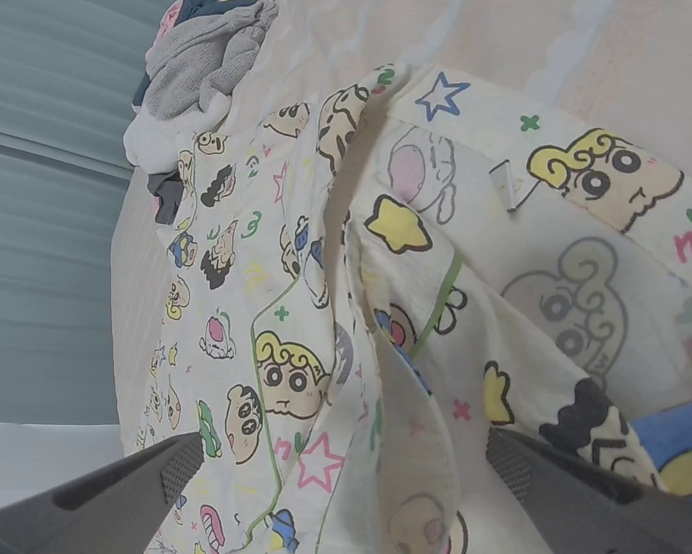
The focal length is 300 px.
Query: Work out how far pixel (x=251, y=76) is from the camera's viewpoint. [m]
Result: Approx. 0.301 m
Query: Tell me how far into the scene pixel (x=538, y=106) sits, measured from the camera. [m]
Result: Approx. 0.096 m
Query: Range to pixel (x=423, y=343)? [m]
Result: Approx. 0.112 m
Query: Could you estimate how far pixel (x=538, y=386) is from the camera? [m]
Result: Approx. 0.076 m
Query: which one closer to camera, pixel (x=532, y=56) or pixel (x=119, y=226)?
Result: Pixel (x=532, y=56)
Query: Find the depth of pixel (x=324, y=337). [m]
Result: Approx. 0.147 m
